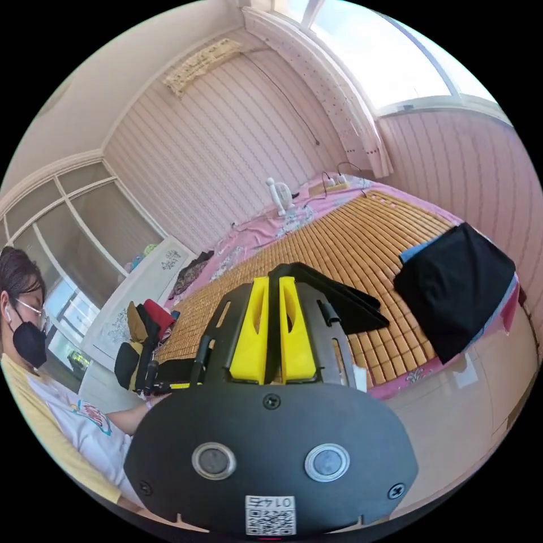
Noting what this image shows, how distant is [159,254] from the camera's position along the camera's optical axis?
6.254 ft

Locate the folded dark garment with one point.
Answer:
[452,288]

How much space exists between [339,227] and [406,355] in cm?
66.0

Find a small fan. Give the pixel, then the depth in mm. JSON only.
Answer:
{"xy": [279, 195], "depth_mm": 1283}

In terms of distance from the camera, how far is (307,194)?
4.619 feet

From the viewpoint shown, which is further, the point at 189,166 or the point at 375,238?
the point at 189,166

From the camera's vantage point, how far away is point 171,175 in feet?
5.461

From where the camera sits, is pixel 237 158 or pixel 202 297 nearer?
pixel 202 297

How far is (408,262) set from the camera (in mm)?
347

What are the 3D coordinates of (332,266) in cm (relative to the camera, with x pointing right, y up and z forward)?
(23.6, 3.9, 60.1)

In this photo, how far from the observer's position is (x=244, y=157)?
164.1cm

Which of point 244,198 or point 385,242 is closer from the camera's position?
point 385,242

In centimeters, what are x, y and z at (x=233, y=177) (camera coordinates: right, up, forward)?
(-50.4, 127.9, 179.7)

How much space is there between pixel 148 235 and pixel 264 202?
1927mm

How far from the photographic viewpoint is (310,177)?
5.980ft

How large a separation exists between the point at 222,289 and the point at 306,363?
3.406 ft

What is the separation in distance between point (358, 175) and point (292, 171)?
2.731ft

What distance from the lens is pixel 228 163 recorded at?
5.494 ft

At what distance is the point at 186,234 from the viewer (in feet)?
7.439
